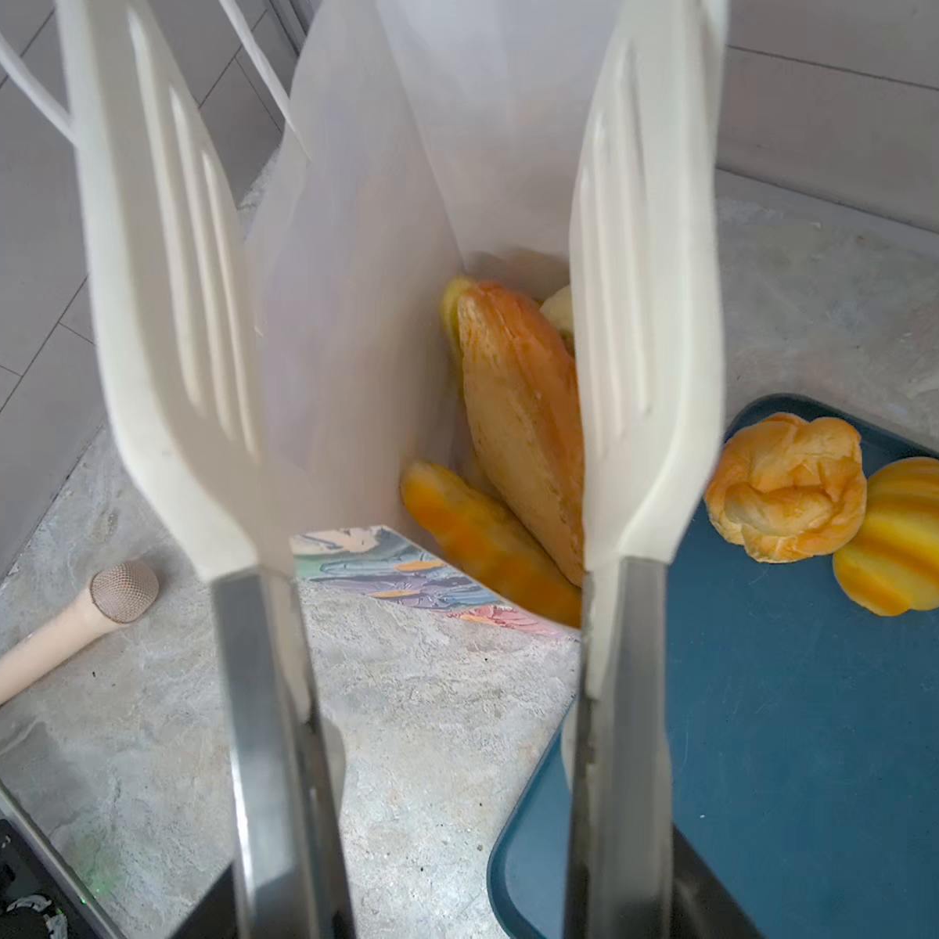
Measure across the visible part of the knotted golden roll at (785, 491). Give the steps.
Physical size ≈ 8.4 cm
Edge pixels: (775, 414), (794, 560)
Size in pixels = √((794 - 775)² + (560 - 414)²) = 147 px
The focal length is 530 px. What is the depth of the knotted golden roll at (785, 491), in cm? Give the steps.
Distance = focal length · physical size / size in pixels = 530 · 8.4 / 147 = 30.3 cm
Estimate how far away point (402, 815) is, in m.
0.374
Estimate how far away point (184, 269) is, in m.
0.064
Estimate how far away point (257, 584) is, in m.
0.064
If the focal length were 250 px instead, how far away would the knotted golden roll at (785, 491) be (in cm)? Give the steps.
Distance = focal length · physical size / size in pixels = 250 · 8.4 / 147 = 14.3 cm
